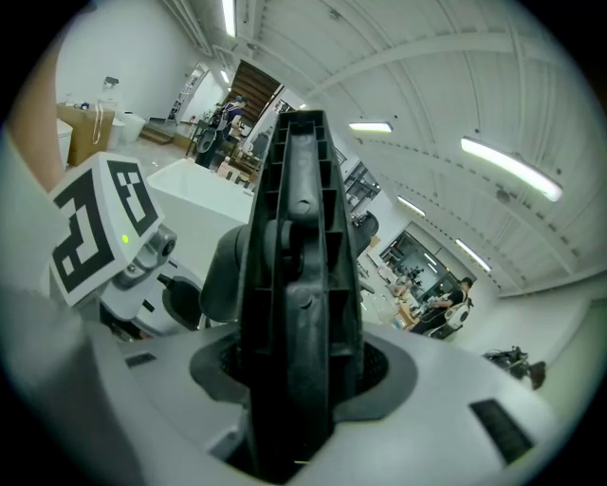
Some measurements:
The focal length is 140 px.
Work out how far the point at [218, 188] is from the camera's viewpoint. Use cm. around 103.6 cm
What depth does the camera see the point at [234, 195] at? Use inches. around 45.1 in
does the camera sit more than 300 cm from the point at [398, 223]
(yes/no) yes
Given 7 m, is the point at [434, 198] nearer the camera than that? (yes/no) yes
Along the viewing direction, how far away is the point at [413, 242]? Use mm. around 4643 mm
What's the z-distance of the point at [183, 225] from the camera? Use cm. around 74.6 cm
